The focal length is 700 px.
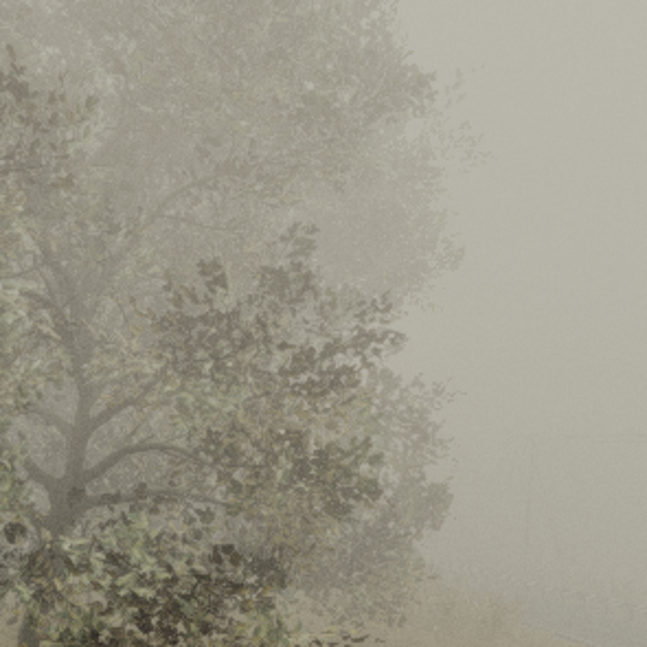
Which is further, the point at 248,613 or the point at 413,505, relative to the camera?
the point at 413,505

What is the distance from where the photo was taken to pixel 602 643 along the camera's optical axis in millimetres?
25721

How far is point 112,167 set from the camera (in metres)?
13.4

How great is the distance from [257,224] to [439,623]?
1600cm

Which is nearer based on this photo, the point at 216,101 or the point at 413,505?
the point at 216,101

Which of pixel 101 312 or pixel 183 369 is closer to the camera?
pixel 183 369

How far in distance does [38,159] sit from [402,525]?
14.6 meters

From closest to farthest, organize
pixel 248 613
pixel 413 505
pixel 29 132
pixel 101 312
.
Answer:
pixel 248 613 < pixel 29 132 < pixel 101 312 < pixel 413 505

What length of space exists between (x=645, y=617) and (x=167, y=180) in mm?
34565

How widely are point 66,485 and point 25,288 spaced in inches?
173

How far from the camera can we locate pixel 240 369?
10.1 m

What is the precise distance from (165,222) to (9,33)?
6.44 meters

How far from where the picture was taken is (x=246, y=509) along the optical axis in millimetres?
10137

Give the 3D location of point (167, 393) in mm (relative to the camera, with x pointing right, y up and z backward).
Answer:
(-2425, -1128, -10745)

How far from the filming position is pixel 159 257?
16.4 meters

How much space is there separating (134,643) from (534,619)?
26677mm

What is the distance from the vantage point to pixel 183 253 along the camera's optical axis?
663 inches

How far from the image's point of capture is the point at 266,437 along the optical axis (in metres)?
10.2

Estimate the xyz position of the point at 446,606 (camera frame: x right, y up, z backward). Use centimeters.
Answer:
(441, -1028, -2454)

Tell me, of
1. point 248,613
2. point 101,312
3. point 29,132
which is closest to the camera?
point 248,613

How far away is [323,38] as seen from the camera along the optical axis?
11.9 meters

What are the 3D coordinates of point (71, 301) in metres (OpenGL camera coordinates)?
(-4.26, 0.32, -11.78)
